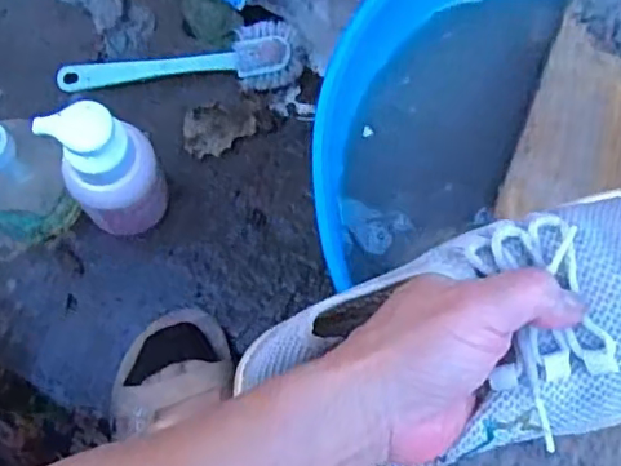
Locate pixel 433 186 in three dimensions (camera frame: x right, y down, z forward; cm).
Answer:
(8.0, -3.1, 48.2)

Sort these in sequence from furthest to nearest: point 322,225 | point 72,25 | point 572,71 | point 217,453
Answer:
point 72,25 → point 572,71 → point 322,225 → point 217,453

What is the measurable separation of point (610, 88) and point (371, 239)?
0.608 feet

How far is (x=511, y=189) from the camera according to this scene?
43.9cm

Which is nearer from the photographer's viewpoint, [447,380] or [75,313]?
[447,380]

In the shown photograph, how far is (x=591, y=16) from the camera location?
0.513m

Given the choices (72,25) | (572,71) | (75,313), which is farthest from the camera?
(72,25)

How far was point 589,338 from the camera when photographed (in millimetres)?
297

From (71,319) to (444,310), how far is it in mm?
386

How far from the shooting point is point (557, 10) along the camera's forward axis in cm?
52.2

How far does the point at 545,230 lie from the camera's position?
0.300 metres

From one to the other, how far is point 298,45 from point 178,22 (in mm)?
121

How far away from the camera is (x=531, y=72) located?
507 millimetres

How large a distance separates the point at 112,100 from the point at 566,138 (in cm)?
36.9

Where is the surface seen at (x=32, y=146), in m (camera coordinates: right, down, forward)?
(-0.210, -0.065, 0.527)

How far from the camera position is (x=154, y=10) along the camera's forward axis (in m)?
0.648

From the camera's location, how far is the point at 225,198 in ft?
1.974

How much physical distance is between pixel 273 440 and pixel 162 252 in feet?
1.146

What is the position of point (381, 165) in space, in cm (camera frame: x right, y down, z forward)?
(4.7, -4.5, 48.5)

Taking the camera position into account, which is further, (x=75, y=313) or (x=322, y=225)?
(x=75, y=313)

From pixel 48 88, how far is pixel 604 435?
1.673 feet

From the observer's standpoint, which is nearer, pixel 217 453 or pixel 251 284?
pixel 217 453

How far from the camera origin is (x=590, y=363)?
0.295 meters
